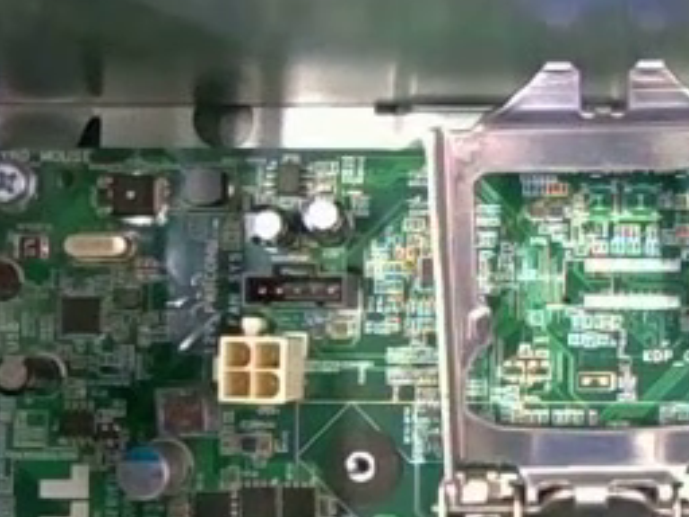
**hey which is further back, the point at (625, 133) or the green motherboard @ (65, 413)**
the green motherboard @ (65, 413)

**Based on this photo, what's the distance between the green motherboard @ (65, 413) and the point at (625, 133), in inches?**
3.8 inches

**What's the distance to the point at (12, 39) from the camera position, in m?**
0.148 metres

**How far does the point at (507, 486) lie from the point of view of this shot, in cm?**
15.9 centimetres

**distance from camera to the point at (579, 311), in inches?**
6.5 inches

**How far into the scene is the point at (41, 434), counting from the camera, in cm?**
17.7 centimetres

